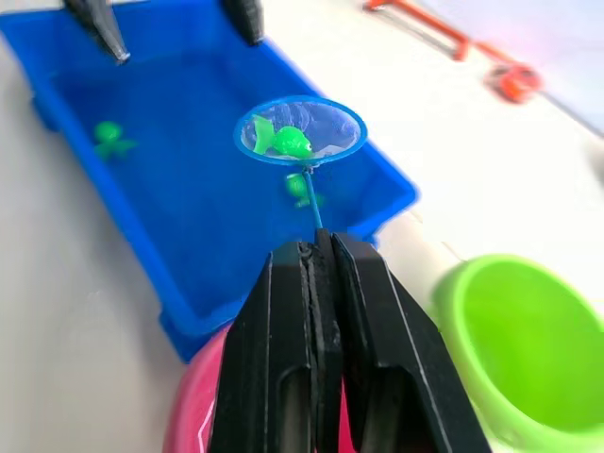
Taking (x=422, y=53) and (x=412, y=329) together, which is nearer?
(x=412, y=329)

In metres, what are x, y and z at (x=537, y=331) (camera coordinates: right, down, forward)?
(0.164, 0.075, 0.254)

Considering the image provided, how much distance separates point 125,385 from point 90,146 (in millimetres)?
154

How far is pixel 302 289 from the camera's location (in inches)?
2.62

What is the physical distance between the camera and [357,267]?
2.81 inches

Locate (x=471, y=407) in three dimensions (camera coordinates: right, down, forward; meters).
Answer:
(0.026, 0.028, 0.056)

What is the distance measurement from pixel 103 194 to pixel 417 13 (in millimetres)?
616

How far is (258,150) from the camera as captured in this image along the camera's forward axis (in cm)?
21.2

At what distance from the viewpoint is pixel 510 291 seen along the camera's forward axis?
0.838 feet

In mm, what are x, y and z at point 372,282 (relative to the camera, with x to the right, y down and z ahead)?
(13, 11, 68)

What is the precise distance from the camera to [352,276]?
0.070 metres

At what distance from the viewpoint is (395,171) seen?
0.284 m

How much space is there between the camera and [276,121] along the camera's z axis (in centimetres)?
19.9

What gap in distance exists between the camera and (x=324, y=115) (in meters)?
0.190

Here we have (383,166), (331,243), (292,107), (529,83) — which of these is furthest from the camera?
(529,83)

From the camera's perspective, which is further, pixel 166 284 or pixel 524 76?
pixel 524 76

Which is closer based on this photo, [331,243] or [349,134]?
[331,243]

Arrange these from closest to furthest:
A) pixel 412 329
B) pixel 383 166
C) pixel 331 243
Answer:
pixel 412 329 < pixel 331 243 < pixel 383 166

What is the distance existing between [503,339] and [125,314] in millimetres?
263

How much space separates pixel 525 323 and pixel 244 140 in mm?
230

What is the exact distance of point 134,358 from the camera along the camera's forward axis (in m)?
0.222

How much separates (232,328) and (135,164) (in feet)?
0.860

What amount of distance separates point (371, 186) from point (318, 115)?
12.2cm
